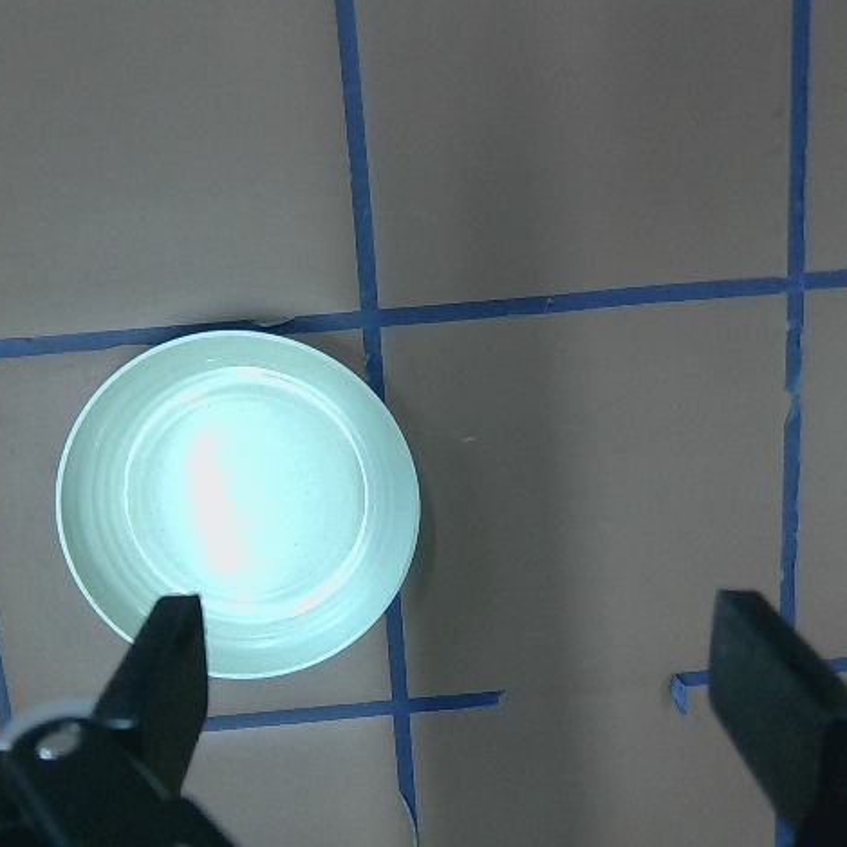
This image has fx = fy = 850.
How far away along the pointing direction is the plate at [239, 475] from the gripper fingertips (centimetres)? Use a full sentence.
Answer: Along the gripper's pointing direction, the plate at [239, 475] lies ahead of the fingertips by 31.2cm.
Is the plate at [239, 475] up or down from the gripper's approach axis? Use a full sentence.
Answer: For pointing at the plate at [239, 475], the required vertical shift in the gripper's own frame is down.
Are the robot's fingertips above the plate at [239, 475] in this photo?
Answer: No.
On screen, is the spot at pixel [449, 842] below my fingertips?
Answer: Yes.
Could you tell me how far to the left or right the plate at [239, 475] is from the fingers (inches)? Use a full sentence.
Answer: Relative to the jaws, the side-to-side position of the plate at [239, 475] is 4.2in to the left.
